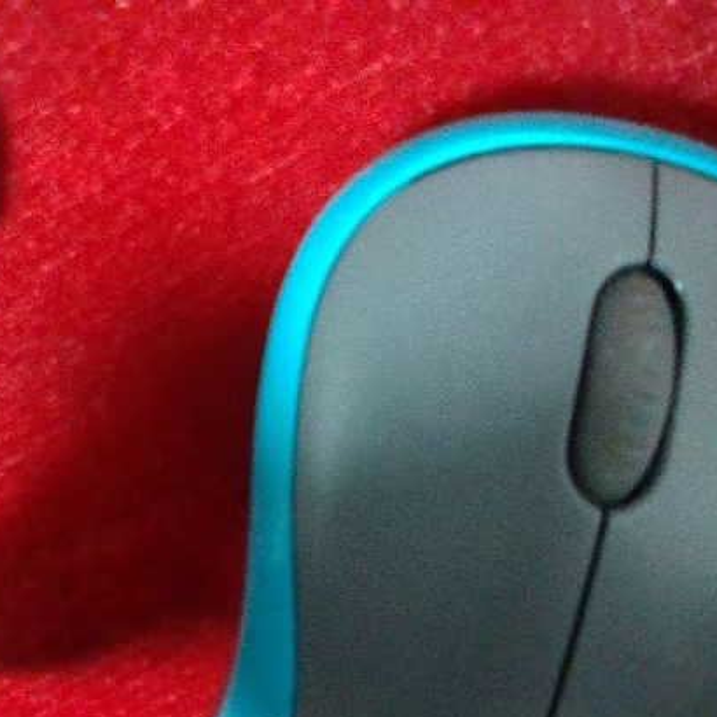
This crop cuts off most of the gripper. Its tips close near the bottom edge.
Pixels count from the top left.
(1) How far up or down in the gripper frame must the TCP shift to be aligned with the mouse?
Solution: Moving 37 millimetres up aligns it.
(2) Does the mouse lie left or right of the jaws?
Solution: Confirmed: right.
